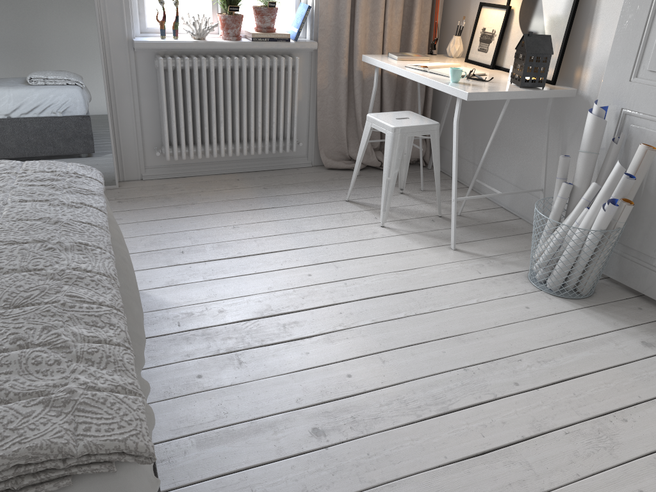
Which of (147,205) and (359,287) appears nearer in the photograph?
(359,287)

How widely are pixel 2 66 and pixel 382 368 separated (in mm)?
2476

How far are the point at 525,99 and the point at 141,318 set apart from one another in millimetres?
2534

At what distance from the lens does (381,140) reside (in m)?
3.69

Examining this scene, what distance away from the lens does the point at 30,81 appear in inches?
118

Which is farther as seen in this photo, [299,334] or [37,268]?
[299,334]

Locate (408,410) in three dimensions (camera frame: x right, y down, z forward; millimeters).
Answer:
(256, 529, 1807)

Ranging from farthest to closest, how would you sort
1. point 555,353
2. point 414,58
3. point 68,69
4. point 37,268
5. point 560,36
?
point 414,58 > point 68,69 > point 560,36 > point 555,353 > point 37,268

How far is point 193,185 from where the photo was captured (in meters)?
3.46

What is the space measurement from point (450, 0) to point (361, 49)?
0.70 meters

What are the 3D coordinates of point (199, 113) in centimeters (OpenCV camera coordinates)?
(-76, -77, 336)

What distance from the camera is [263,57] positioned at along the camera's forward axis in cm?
341

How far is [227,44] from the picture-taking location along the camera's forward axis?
3292 mm

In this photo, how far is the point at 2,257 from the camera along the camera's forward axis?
131 cm

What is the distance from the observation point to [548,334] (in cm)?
224

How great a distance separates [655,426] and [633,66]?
1.45m

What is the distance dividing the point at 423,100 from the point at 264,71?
1.10 metres

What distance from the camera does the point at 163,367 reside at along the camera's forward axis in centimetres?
193

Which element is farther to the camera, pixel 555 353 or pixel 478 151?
pixel 478 151

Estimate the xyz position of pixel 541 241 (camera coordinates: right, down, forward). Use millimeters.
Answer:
(981, -10, 2615)

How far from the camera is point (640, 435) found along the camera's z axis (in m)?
1.77

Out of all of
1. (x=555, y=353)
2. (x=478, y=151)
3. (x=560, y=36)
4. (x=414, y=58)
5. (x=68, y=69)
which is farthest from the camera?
(x=478, y=151)

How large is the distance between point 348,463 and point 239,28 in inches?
103
